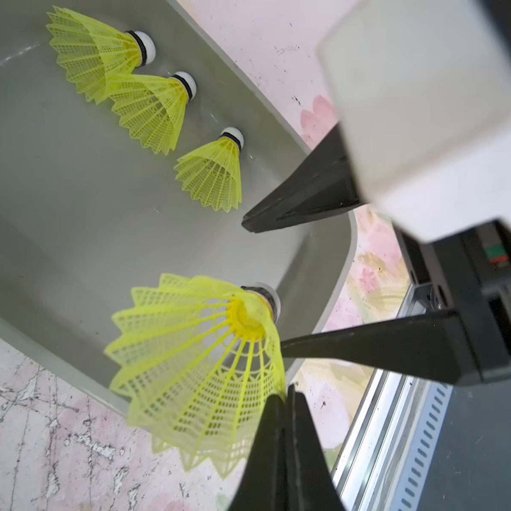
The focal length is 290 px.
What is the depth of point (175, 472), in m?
0.250
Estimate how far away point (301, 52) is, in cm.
38.6
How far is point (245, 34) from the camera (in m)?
0.352
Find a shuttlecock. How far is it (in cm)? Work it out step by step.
Location: (99, 52)
Endpoints: (82, 93), (104, 24)
Apparent size = √((104 − 82)² + (93 − 24)²) = 72 px
True size ≈ 6.0 cm
Distance = focal length × true size / apparent size = 290 × 6.0 / 72 = 24.2 cm
